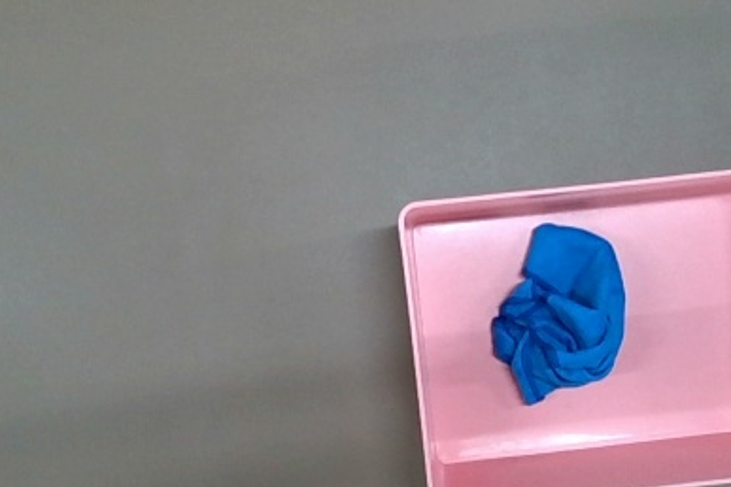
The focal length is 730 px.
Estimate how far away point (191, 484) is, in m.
0.657
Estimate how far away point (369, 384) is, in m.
0.648
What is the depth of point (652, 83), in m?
0.618
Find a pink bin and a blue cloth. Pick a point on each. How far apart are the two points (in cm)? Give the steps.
Pink bin: at (716, 395), depth ≈ 65.2 cm
Blue cloth: at (560, 323), depth ≈ 59.8 cm
Offset across the image ≈ 16.4 cm
Depth offset = 65.2 - 59.8 = 5.4 cm
Total distance = √(offset across the image² + depth offset²) = √(16.4² + 5.4²) = 17.3 cm
